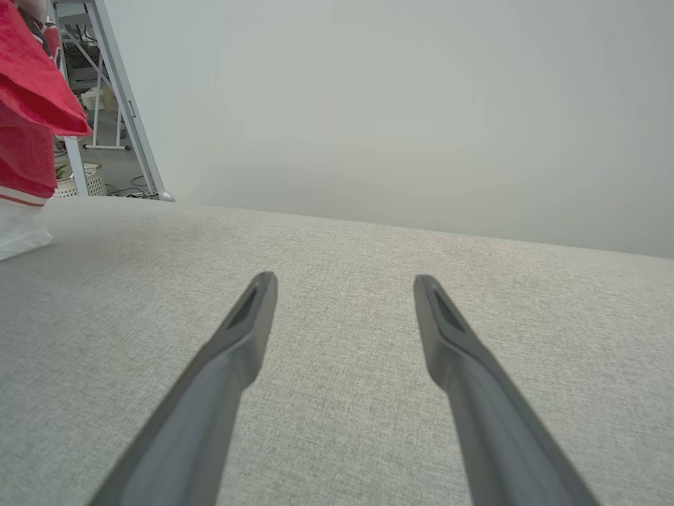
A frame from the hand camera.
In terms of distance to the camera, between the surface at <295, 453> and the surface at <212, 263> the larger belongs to the surface at <212, 263>.
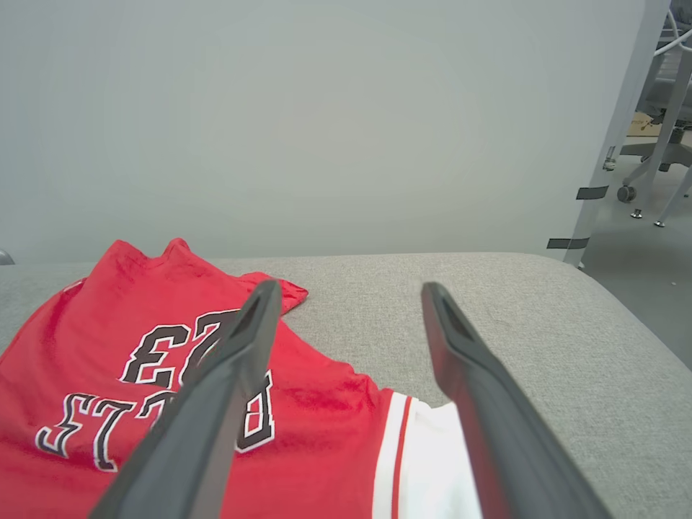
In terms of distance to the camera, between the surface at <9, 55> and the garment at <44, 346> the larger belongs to the surface at <9, 55>.
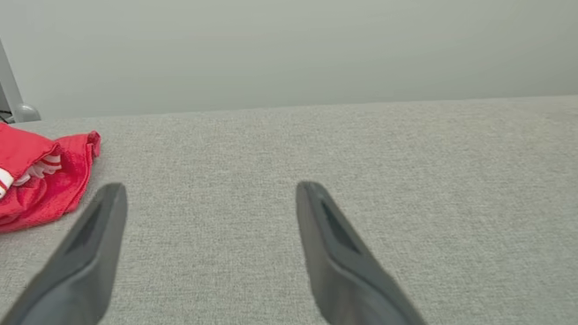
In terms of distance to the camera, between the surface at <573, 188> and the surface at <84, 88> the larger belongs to the surface at <84, 88>.
